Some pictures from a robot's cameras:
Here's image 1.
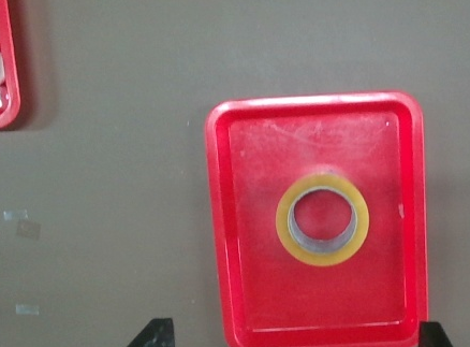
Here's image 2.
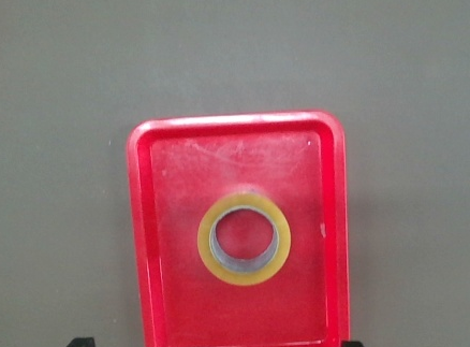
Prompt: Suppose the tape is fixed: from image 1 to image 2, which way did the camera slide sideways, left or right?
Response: Right.

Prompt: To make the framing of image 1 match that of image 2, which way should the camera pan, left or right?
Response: Right.

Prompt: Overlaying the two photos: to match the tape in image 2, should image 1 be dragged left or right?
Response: Left.

